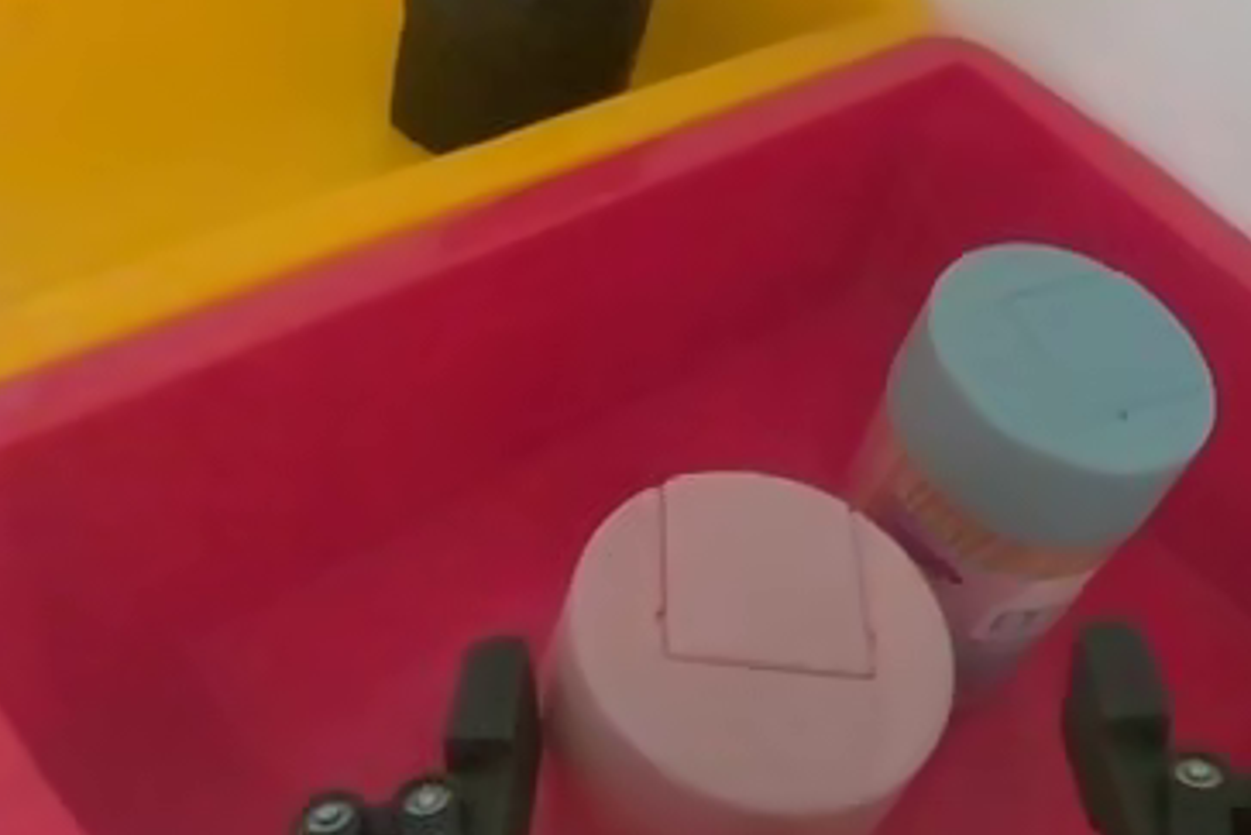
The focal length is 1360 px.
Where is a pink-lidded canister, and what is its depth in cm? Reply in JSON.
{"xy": [747, 682], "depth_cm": 16.0}
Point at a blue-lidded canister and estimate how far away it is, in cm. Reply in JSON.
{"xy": [1053, 396], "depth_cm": 20.5}
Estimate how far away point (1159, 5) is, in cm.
27.4
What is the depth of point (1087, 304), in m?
0.218
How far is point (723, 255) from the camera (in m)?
0.266
